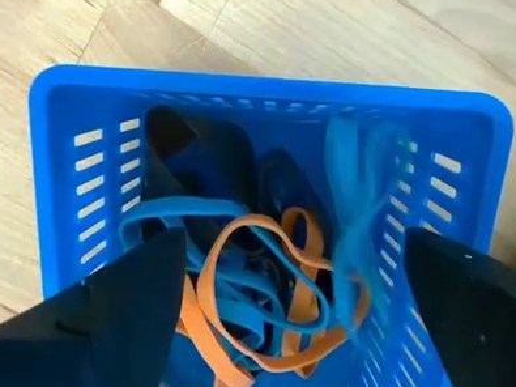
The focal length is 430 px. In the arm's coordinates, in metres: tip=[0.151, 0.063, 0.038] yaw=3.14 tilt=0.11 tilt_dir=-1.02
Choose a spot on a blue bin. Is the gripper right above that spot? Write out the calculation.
Blue bin: at (383, 374)
Where the gripper would land: (297, 198)
Offset right in the picture ≈ 0.033 m
Offset up in the picture ≈ -0.066 m
Picture right, in the arm's axes = (cos(yaw), sin(yaw)) = (cos(3.14), sin(3.14)) = (-1.000, 0.002)
Picture up, in the arm's axes = (-sin(yaw), cos(yaw)) = (-0.002, -1.000)
Move = offset right * picture right + offset up * picture up = 0.033 * (-1.000, 0.002) + (-0.066) * (-0.002, -1.000) = (-0.033, 0.066) m
Goal = tip + move = (0.151, 0.063) + (-0.033, 0.066) = (0.118, 0.129) m
Distance to move = sqrt((-0.033)^2 + 0.066^2) = 0.074 m
Lined up (within 0.02 m)? 0.074 >= 0.02, so no
